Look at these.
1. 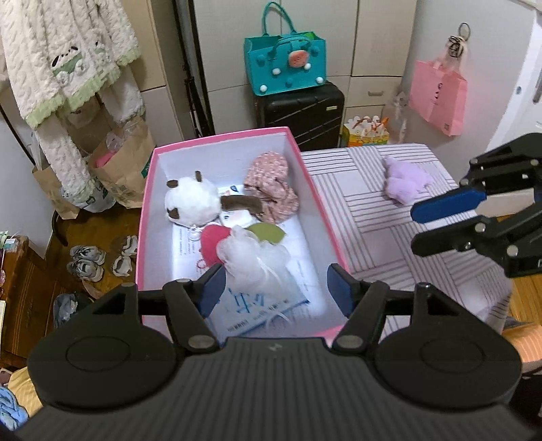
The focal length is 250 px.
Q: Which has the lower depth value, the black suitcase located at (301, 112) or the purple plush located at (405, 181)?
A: For the black suitcase located at (301, 112) versus the purple plush located at (405, 181), closer to the camera is the purple plush.
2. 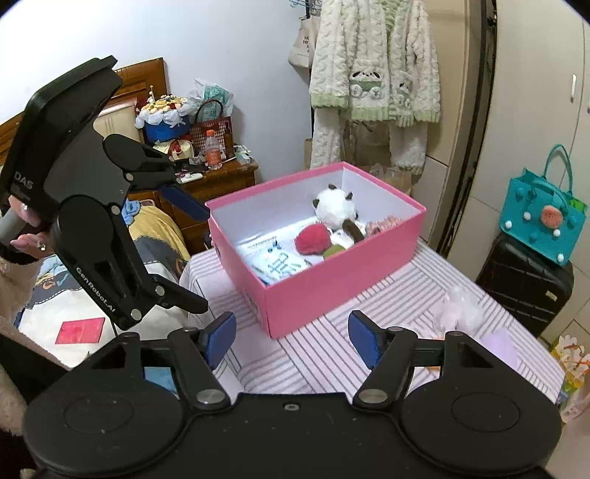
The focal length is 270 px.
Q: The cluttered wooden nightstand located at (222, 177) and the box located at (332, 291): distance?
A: Measured in 3D, the distance from the cluttered wooden nightstand located at (222, 177) to the box located at (332, 291) is 909 mm.
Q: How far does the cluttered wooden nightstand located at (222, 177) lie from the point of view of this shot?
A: The range from the camera to the cluttered wooden nightstand located at (222, 177) is 1108 mm.
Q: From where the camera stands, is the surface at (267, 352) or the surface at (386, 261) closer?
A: Of the surface at (267, 352) and the surface at (386, 261), the shallower in depth is the surface at (267, 352).
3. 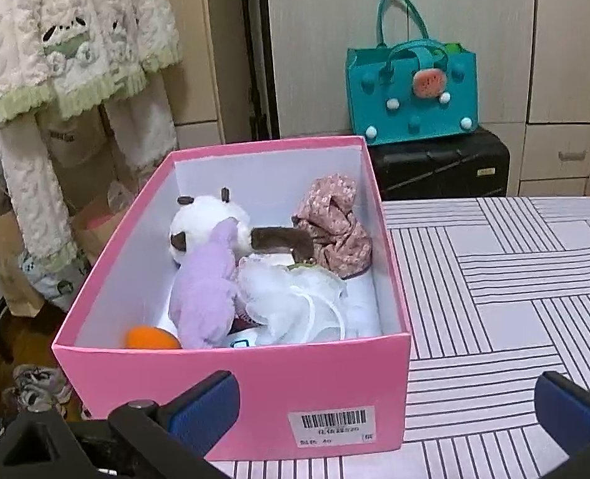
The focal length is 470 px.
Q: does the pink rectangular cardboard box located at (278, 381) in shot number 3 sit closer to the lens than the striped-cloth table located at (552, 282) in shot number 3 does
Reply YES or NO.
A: YES
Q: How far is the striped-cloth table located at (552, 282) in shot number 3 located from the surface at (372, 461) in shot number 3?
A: In the real scene, the striped-cloth table located at (552, 282) in shot number 3 and the surface at (372, 461) in shot number 3 are separated by 261 mm, point to point.
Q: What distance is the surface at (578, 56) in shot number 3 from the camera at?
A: Looking through the camera, the surface at (578, 56) in shot number 3 is about 1064 mm away.
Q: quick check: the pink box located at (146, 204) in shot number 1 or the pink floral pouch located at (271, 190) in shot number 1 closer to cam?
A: In the depth comparison of the pink box located at (146, 204) in shot number 1 and the pink floral pouch located at (271, 190) in shot number 1, the closer one is the pink box.
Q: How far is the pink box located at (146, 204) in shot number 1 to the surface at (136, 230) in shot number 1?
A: The segment joining the pink box located at (146, 204) in shot number 1 and the surface at (136, 230) in shot number 1 has a length of 1037 mm.
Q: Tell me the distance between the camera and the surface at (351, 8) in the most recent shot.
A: The camera's distance to the surface at (351, 8) in the most recent shot comes out to 1037 mm.
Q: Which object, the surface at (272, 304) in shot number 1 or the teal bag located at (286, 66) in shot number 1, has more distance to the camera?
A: As for the surface at (272, 304) in shot number 1 and the teal bag located at (286, 66) in shot number 1, the farther away is the teal bag located at (286, 66) in shot number 1.
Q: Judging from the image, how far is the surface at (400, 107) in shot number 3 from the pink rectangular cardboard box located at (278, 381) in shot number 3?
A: As the crow flies, the surface at (400, 107) in shot number 3 to the pink rectangular cardboard box located at (278, 381) in shot number 3 is 882 mm.
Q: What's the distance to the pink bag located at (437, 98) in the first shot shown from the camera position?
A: From the lens, the pink bag located at (437, 98) in the first shot shown is about 855 mm away.
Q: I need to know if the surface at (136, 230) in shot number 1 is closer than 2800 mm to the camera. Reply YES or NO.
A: YES
